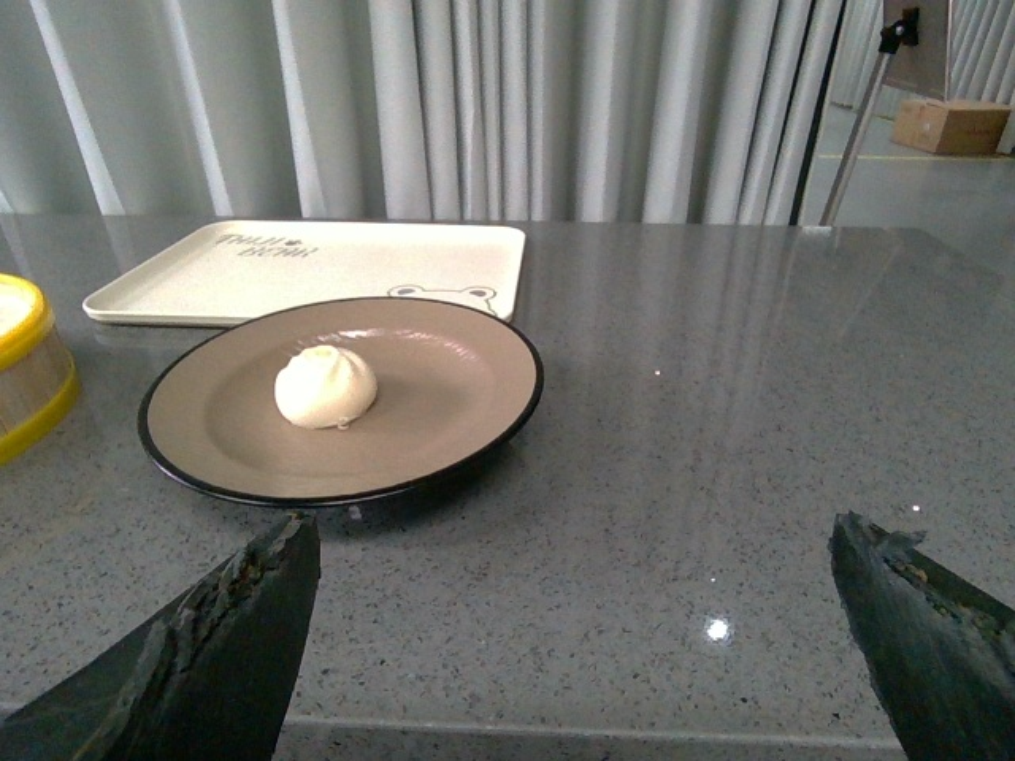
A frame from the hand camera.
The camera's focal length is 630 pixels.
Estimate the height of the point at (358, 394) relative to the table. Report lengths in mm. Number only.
40
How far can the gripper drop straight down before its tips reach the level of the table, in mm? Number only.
156
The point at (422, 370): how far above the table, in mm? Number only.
26
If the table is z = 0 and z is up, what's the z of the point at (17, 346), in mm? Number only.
60
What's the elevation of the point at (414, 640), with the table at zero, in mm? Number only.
0
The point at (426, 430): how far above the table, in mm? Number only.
22
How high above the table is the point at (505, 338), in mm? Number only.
47
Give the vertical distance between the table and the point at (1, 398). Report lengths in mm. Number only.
37
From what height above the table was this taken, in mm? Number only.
225
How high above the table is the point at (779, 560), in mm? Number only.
0
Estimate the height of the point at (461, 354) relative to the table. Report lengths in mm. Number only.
34
